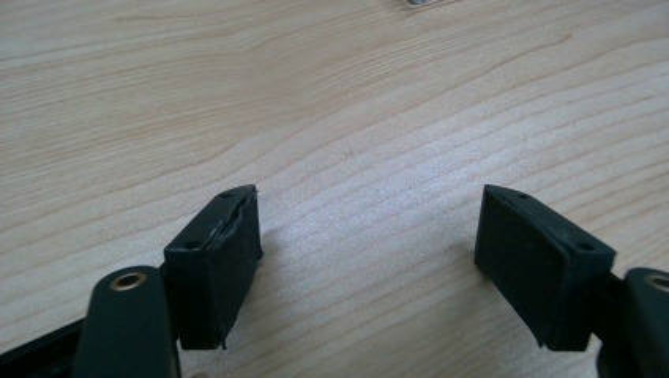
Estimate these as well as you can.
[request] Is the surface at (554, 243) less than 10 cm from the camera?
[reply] Yes
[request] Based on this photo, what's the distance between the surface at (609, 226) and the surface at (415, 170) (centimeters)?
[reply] ~6.4 cm
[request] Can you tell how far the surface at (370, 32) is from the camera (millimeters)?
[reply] ~157 mm
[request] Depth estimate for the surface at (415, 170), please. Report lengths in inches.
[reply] ~4.7 in
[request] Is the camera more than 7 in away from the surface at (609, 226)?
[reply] No
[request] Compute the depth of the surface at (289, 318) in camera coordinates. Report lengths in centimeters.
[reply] ~9.6 cm
